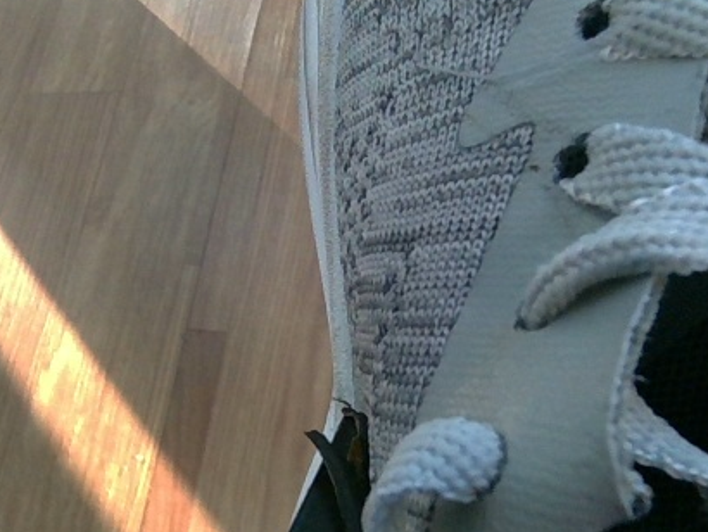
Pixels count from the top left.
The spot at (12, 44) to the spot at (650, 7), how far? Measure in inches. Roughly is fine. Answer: 32
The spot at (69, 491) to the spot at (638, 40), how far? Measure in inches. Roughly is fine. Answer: 23
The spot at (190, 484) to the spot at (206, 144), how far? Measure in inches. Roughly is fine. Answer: 12
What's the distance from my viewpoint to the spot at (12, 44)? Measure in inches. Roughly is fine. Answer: 29
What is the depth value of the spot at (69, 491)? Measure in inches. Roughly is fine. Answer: 22
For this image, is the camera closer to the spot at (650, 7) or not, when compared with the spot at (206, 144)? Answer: Yes.
